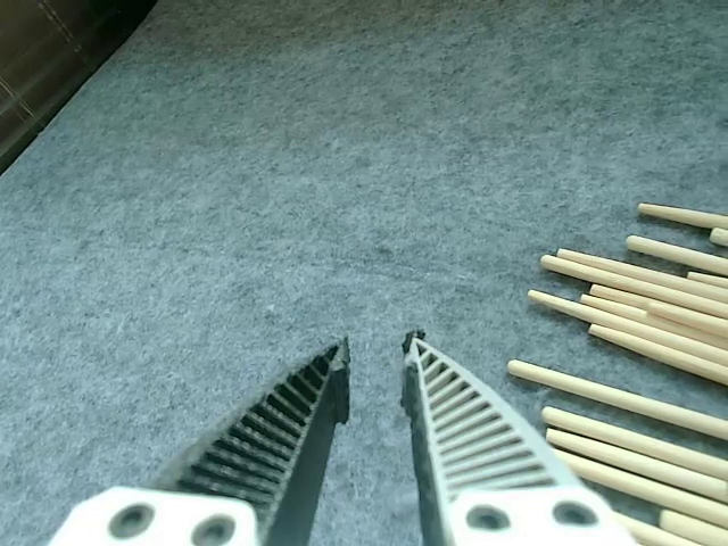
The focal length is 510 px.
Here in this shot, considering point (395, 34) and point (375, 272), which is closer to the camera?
point (375, 272)

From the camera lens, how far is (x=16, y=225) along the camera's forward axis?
365mm

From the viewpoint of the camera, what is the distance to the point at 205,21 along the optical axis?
46.2cm

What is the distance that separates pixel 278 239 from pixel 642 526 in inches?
7.75

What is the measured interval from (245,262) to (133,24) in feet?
1.366

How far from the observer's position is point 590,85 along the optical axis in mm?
260

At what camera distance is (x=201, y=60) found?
16.48 inches

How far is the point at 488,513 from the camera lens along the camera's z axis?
74mm

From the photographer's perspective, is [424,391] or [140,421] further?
[140,421]

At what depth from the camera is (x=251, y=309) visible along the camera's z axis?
9.77 inches

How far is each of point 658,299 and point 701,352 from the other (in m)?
0.023

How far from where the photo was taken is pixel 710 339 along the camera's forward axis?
17.0 centimetres

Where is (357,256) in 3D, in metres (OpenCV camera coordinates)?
(-0.002, -0.008, 0.246)

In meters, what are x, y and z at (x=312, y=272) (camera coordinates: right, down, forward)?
(-0.025, 0.000, 0.249)

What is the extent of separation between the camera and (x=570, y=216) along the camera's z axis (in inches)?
8.64

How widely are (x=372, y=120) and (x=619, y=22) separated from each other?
14.4 centimetres

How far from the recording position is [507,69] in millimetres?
288

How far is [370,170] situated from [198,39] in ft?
0.871

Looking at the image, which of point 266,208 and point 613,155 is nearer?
point 613,155

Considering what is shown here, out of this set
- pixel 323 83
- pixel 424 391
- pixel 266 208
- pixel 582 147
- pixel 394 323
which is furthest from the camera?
pixel 323 83

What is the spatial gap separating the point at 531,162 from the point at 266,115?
182mm

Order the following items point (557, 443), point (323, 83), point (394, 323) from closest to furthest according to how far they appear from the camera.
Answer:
point (557, 443) < point (394, 323) < point (323, 83)

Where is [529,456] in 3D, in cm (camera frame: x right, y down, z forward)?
(2.8, 3.1, 8.8)
